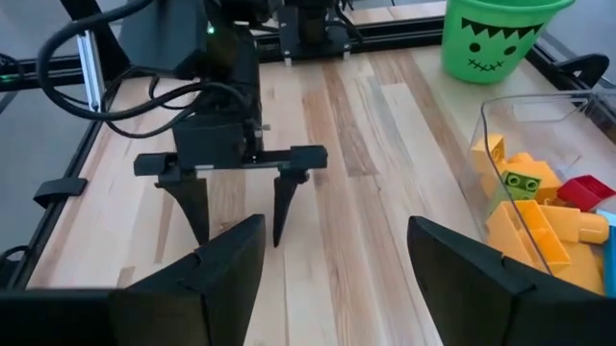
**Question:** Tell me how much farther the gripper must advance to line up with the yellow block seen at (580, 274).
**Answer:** 12.8 centimeters

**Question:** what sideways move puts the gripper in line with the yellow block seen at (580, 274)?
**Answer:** 22.9 centimeters to the right

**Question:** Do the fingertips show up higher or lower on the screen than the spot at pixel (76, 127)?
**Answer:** lower

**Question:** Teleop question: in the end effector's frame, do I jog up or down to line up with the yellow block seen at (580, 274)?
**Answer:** down

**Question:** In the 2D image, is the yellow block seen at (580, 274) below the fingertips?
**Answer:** yes

